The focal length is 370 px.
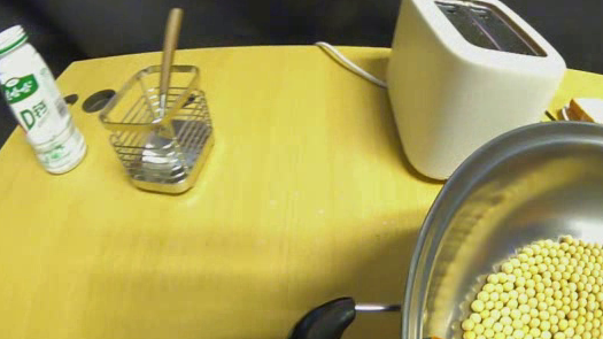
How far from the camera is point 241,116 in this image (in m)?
0.452

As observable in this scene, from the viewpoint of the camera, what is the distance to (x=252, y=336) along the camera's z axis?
0.849 ft

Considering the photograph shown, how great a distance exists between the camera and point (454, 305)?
6.55 inches

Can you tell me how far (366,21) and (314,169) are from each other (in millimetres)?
420

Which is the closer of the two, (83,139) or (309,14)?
(83,139)

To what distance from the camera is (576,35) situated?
2.006 feet

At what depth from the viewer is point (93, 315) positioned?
264 millimetres

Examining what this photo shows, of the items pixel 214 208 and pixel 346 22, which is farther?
pixel 346 22

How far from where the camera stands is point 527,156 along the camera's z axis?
0.169 metres

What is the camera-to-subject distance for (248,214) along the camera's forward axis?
346 millimetres

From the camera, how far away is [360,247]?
0.317 metres

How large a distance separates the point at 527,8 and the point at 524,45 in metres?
0.446

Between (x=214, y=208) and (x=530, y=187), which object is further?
(x=214, y=208)

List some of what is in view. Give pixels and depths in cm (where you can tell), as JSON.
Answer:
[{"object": "wire basket", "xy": [157, 132]}, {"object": "bottle", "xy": [38, 116]}, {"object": "yellow wooden bench", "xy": [109, 277], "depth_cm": 29.3}]

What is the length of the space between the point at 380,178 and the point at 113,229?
0.283 m

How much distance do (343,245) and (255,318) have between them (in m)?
0.108

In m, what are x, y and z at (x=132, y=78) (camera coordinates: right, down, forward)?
(-0.181, -0.108, 0.350)

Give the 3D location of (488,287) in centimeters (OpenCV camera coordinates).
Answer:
(10.3, 7.6, 17.6)
